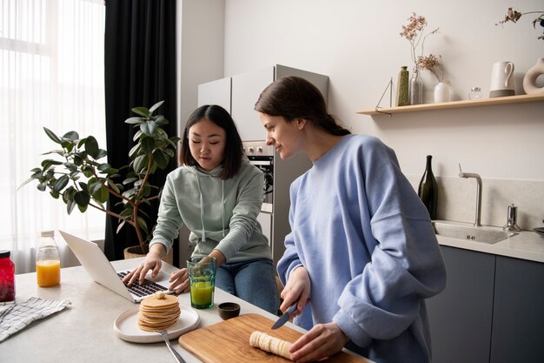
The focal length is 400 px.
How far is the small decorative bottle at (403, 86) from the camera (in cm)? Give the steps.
Opposite edges: (402, 66), (402, 106)
Physical size ≈ 26.3 cm
Size in pixels = 106 − 66 = 40 px
Depth = focal length × physical size / size in pixels = 400 × 26.3 / 40 = 263.0 cm
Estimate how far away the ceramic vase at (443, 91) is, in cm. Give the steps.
Opposite edges: (442, 82), (442, 102)
Physical size ≈ 12.9 cm
Size in pixels = 102 − 82 = 20 px
Depth = focal length × physical size / size in pixels = 400 × 12.9 / 20 = 258.0 cm
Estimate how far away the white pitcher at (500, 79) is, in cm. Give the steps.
Opposite edges: (502, 61), (502, 96)
Physical size ≈ 19.7 cm
Size in pixels = 96 − 61 = 35 px
Depth = focal length × physical size / size in pixels = 400 × 19.7 / 35 = 225.1 cm
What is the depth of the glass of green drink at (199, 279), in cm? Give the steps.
Opposite edges: (201, 256), (201, 309)
Physical size ≈ 15.3 cm
Size in pixels = 309 − 256 = 53 px
Depth = focal length × physical size / size in pixels = 400 × 15.3 / 53 = 115.5 cm
